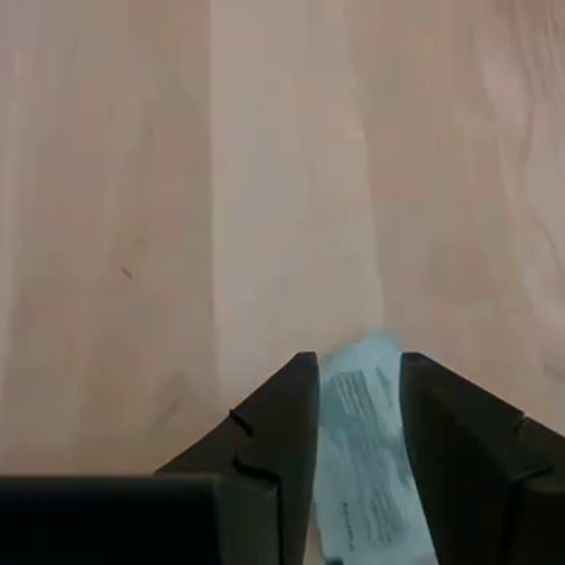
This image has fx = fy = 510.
For the fingers to point straight at the pale green packet at (372, 523), how much horizontal and vertical travel is needed? [inches] No need to be exact.
0 in right; 2 in down
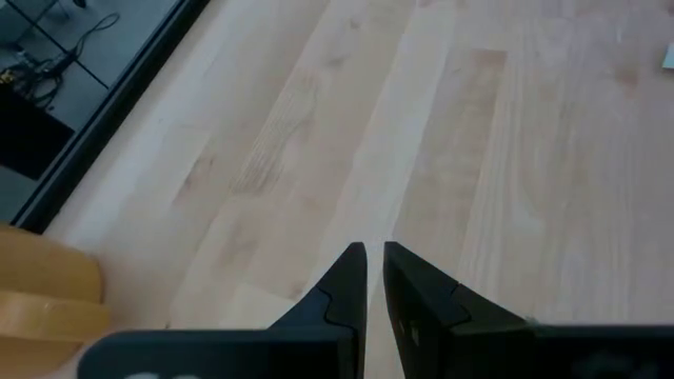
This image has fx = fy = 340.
For the fingers to point straight at the orange mug at (55, 317), how much horizontal and vertical travel is needed? [inches] No need to be exact.
7 in left; 3 in down
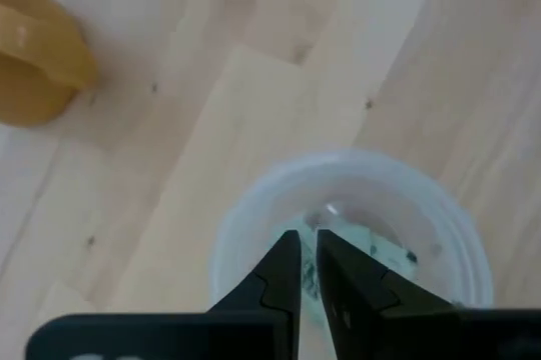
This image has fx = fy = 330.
For the fingers to point straight at the orange mug at (26, 85), how much horizontal and vertical travel is needed? [inches] No need to be exact.
6 in left; 2 in up
